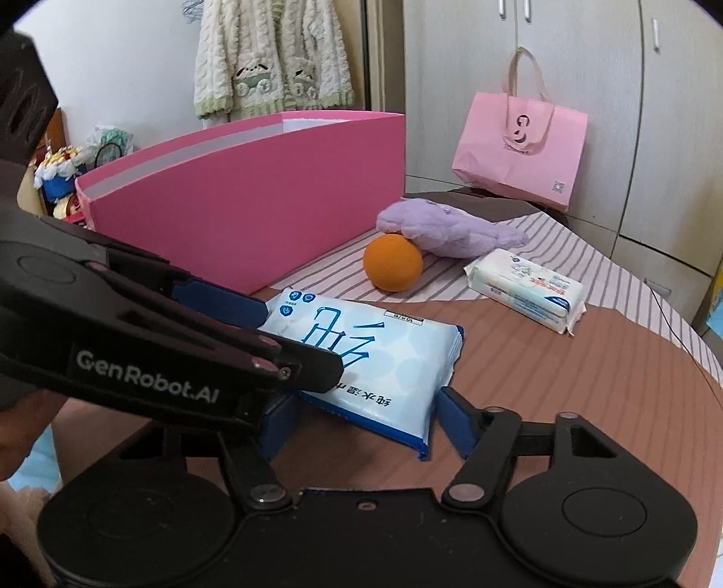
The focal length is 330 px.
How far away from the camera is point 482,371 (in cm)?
18.2

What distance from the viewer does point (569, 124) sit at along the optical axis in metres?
0.59

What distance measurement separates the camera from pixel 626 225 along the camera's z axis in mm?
692

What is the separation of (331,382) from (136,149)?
164.3 centimetres

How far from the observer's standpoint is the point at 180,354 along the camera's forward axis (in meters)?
0.06

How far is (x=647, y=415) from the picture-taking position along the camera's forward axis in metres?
0.14

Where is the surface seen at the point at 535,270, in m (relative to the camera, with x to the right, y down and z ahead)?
(0.126, -0.037, 0.228)

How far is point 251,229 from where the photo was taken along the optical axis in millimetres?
217

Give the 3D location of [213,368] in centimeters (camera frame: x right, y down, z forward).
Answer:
(-3.3, 1.1, 6.8)

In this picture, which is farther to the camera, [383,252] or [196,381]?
[383,252]

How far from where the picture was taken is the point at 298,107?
3.194 ft

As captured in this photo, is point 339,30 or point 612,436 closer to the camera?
point 612,436

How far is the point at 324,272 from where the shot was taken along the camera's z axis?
0.877 ft

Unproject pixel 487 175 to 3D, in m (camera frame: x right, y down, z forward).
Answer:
(0.301, -0.357, 0.744)

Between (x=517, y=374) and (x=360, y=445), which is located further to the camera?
(x=517, y=374)

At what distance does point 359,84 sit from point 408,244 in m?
1.17

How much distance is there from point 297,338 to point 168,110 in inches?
64.55

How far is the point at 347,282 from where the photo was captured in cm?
25.4

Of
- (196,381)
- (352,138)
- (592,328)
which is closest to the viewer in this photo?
(196,381)

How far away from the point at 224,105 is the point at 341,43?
474 mm

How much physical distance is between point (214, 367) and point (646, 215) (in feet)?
3.32

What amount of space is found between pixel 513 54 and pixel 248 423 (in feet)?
3.30

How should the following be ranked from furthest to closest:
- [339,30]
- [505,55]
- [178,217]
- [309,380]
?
[339,30] > [505,55] > [178,217] > [309,380]
